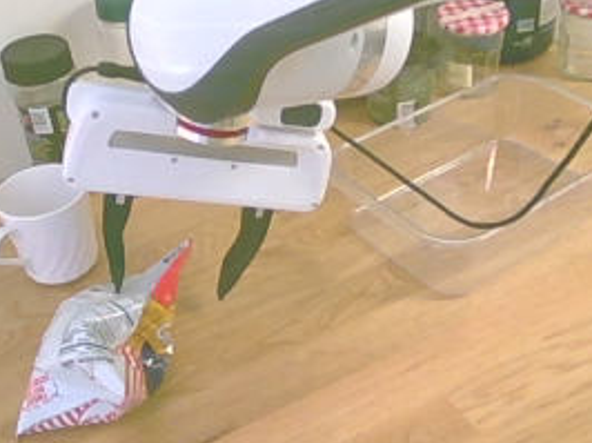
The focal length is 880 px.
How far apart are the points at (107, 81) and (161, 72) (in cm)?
16.7
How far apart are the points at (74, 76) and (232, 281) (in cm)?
21.4
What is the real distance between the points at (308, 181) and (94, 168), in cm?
16.0
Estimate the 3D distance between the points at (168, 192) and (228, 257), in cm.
8.9
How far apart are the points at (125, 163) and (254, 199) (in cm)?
10.2
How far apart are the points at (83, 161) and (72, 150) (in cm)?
1.2
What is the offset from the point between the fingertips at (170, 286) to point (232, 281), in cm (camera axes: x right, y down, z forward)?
5.2, -0.4, -0.5
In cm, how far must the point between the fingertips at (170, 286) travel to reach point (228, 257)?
5.5
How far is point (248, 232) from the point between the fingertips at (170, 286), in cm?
8.5
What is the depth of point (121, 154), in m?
0.638
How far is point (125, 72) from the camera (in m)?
0.621
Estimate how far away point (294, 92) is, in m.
0.496
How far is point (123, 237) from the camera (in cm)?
68.4
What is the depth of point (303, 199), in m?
0.688
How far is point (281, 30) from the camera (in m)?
0.423
